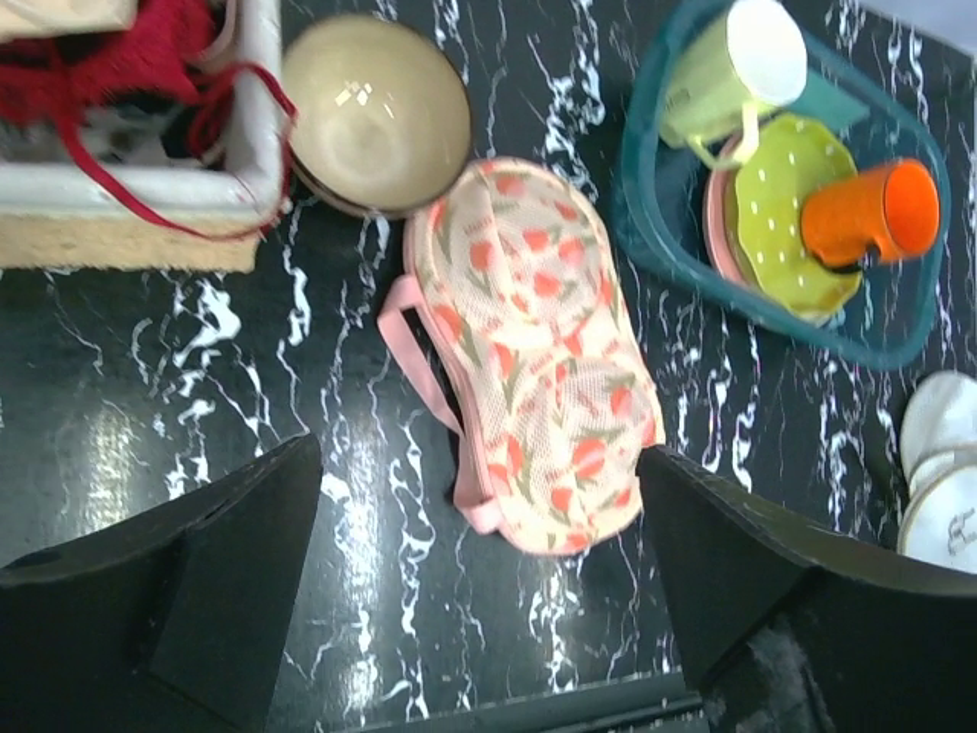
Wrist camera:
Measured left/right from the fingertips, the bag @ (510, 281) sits 1.4 cm to the right.
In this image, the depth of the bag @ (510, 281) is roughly 42.3 cm.
